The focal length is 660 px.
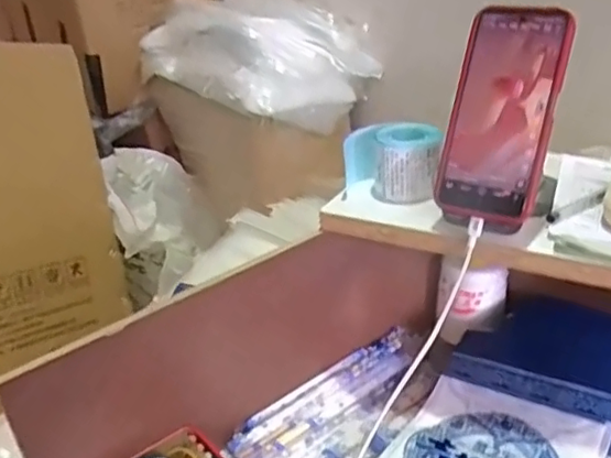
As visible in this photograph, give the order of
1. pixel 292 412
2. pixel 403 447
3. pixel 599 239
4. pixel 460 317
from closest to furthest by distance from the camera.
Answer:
pixel 599 239
pixel 403 447
pixel 292 412
pixel 460 317

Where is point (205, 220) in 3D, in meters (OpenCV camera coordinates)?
(-0.232, -0.019, 1.540)

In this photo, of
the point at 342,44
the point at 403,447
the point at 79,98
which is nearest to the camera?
the point at 403,447

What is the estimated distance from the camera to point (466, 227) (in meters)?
0.534

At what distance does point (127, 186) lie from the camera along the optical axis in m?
1.450

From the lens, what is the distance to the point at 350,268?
64.1 cm

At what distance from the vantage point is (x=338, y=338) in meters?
0.675

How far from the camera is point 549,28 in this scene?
1.669 feet

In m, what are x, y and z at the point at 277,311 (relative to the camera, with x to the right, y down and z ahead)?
(-0.026, 0.077, 0.621)

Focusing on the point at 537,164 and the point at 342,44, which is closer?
the point at 537,164

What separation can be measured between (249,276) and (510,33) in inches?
11.51

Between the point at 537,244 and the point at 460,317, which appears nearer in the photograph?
the point at 537,244

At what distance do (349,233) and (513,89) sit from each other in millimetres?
183

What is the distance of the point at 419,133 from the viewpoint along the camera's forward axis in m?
0.607

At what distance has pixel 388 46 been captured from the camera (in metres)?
1.911

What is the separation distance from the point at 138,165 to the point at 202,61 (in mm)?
305

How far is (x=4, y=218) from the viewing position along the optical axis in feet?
3.512

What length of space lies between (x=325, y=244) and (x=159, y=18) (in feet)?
3.628

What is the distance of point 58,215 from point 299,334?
26.37 inches

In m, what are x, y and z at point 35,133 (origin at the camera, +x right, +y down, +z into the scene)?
(-0.441, -0.156, 1.092)

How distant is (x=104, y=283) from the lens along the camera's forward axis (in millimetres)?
1236

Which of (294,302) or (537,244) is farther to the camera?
(294,302)

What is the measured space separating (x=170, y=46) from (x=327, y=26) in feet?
1.162
